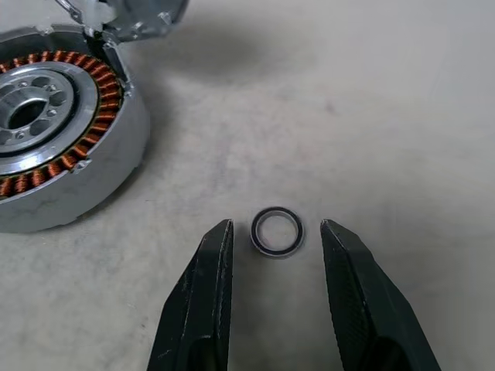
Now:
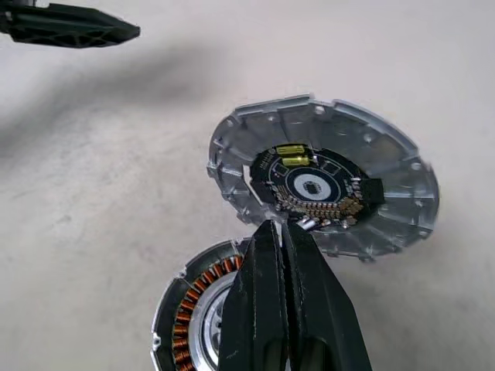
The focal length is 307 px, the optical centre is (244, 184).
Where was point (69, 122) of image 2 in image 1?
out of view
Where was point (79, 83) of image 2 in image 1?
out of view
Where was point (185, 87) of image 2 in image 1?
out of view
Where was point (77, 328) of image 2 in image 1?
out of view
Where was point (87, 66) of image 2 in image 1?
out of view
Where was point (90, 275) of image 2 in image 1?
out of view
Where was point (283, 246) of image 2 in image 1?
on the gripper
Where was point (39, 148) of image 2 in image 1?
out of view
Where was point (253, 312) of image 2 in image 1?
on the gripper
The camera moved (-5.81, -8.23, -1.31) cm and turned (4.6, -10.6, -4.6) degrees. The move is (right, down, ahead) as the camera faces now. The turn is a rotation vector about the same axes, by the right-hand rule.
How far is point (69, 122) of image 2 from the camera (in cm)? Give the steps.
In image 1: out of view, so can't triangulate
Depth by eye ~ 29.6 cm
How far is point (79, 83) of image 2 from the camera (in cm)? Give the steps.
In image 1: out of view, so can't triangulate
Depth by eye ~ 33.1 cm
